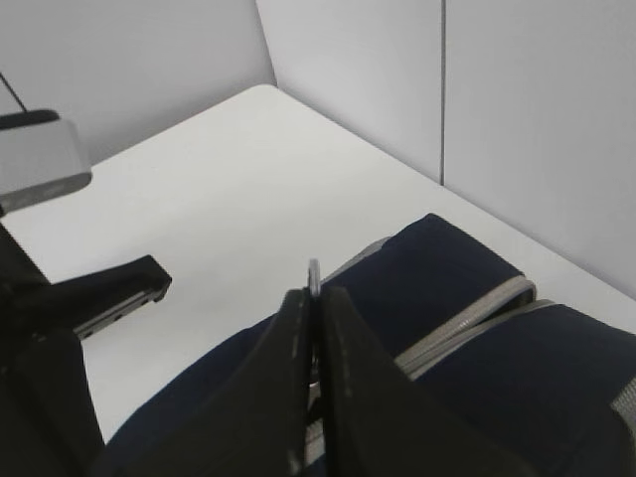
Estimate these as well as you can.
> If I'm looking through this camera, how far away is the surface at (x=204, y=192), in inches? Number only.
27.0
> Depth of the surface at (x=363, y=98) from the viewer, in inches? Number only.
26.1
> distance camera the surface at (x=232, y=22)
(Unit: inches) Number only.
32.5
> Which has the larger depth value, the surface at (x=422, y=17) or the surface at (x=339, y=196)?
surface at (x=339, y=196)
> Distance of the surface at (x=100, y=223) from the lens, in inches? Number only.
26.6
> How far away does the surface at (x=602, y=161) sit from the point where this was shot, in inches? Number only.
15.6
